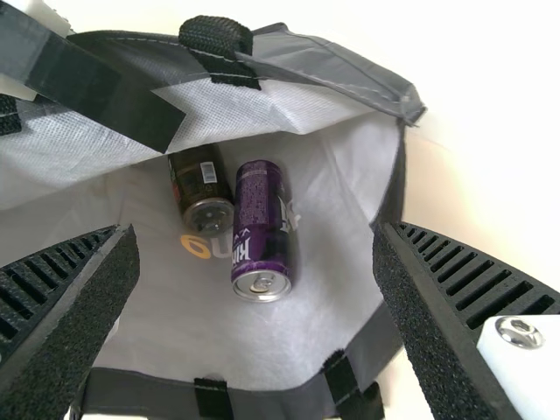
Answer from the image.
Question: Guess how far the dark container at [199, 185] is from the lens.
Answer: 0.386 meters.

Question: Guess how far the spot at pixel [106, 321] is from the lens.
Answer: 0.092 meters.

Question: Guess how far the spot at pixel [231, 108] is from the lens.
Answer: 0.184 meters.

